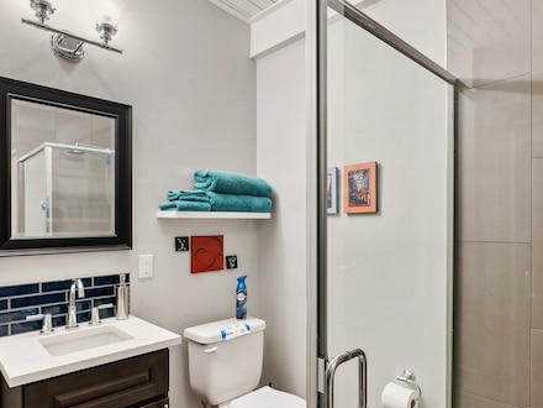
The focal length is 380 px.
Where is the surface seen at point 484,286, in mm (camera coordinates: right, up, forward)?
(718, -277, 1215)

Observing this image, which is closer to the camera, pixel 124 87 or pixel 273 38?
pixel 124 87

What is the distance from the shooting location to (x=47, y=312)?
63.3 inches

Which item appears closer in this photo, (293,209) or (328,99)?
(328,99)

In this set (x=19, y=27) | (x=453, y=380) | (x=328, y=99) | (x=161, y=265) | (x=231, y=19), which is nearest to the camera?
(x=328, y=99)

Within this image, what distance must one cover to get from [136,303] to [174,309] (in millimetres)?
209

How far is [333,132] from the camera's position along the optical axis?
1071mm

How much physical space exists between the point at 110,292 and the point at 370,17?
1559 millimetres

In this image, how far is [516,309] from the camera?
114 cm

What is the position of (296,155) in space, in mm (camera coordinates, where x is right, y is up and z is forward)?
(149, 277, 2183)

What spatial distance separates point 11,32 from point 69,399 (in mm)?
1396

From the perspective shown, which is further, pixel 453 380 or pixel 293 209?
pixel 293 209

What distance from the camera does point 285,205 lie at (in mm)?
2250

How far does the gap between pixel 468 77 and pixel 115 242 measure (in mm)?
1620

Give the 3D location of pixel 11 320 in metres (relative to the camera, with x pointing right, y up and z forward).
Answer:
(-1.02, -0.46, 1.53)

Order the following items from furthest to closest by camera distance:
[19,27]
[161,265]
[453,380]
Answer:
[161,265]
[19,27]
[453,380]

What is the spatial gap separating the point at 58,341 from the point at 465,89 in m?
1.83

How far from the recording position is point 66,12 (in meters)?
1.72

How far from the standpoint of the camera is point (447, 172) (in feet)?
4.19

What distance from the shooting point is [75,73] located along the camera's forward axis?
1747mm

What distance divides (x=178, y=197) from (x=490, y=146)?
1414 millimetres

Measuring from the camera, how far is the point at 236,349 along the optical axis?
1936 millimetres

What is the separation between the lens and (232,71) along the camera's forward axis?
234 centimetres
